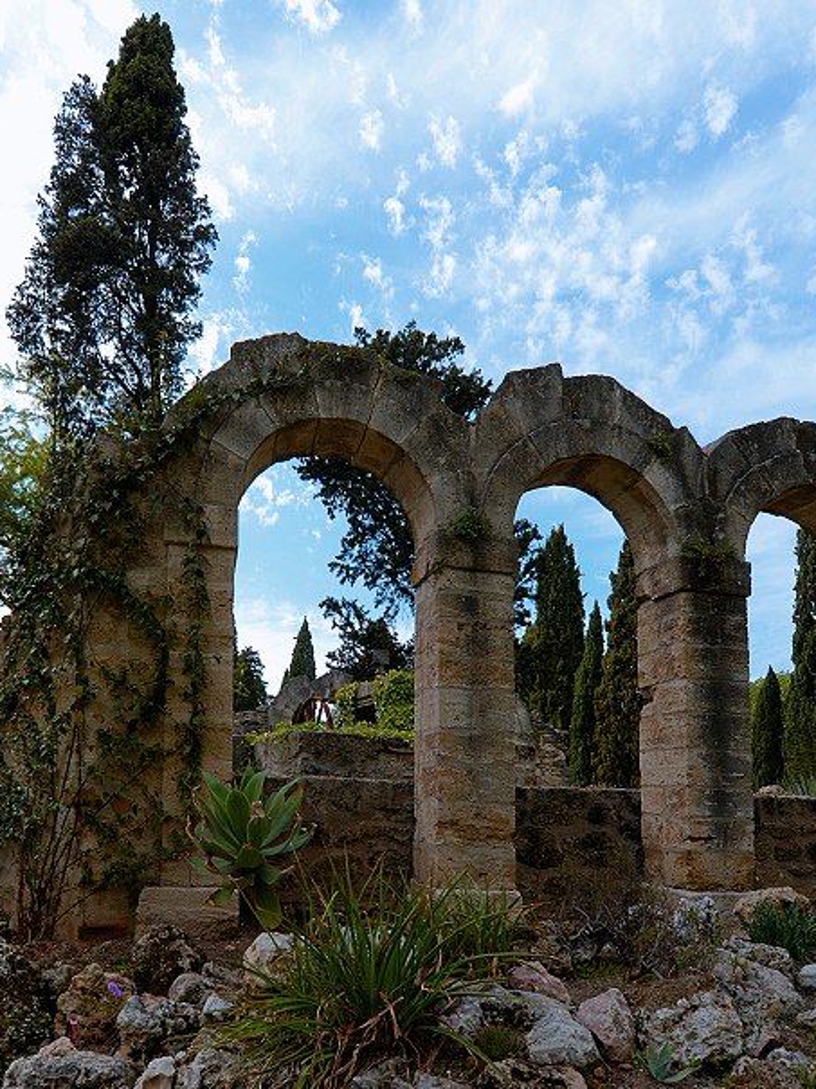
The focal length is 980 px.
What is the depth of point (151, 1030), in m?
4.36
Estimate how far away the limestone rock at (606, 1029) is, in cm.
444.9
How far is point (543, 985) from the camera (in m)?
4.66
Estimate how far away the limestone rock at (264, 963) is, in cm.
471.9
